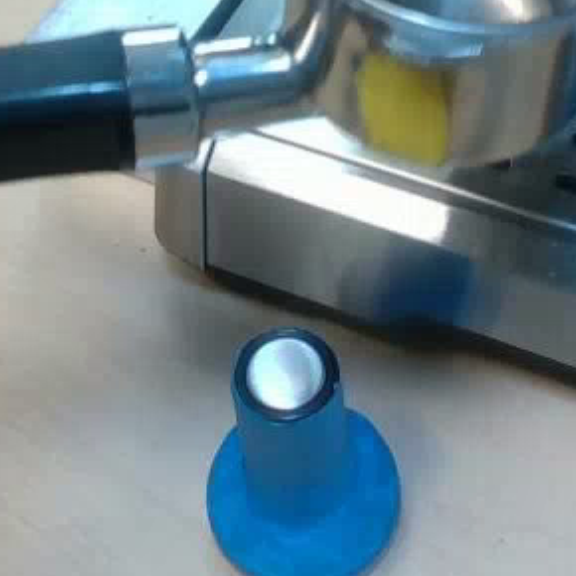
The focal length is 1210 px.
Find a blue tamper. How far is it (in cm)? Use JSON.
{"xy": [304, 475], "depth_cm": 28.5}
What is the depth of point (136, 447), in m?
0.34
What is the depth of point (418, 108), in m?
0.20
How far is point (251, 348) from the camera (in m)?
0.28
